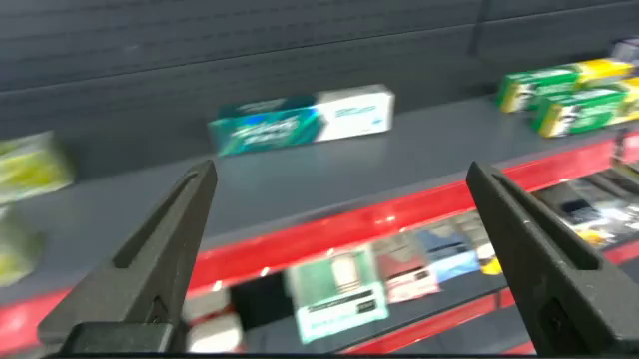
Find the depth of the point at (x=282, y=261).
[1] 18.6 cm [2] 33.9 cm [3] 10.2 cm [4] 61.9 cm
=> 2
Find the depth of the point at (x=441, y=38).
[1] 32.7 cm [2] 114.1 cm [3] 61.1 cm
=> 3
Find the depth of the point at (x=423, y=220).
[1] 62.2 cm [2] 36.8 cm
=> 2
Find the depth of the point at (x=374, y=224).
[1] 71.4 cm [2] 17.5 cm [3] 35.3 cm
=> 3
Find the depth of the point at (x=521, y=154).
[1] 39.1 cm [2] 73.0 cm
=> 1
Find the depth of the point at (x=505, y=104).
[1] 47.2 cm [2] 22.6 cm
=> 1
